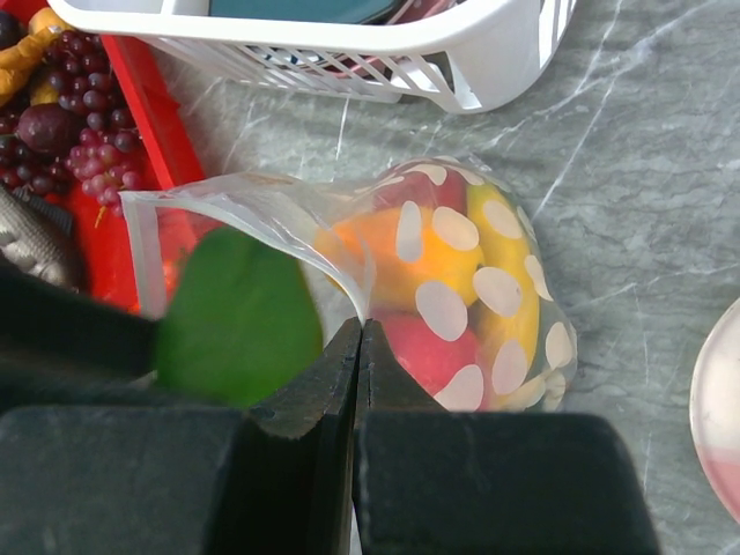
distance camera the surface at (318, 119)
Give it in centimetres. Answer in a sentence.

That's 42 centimetres.

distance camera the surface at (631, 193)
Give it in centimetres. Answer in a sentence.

That's 32 centimetres.

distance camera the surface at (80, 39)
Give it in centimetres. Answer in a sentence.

That's 48 centimetres.

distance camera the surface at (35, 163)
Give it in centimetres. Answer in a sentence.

That's 52 centimetres.

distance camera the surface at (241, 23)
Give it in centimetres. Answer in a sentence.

That's 26 centimetres.

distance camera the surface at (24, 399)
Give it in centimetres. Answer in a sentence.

That's 13 centimetres.

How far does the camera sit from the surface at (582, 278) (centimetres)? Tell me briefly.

Depth: 33 centimetres.

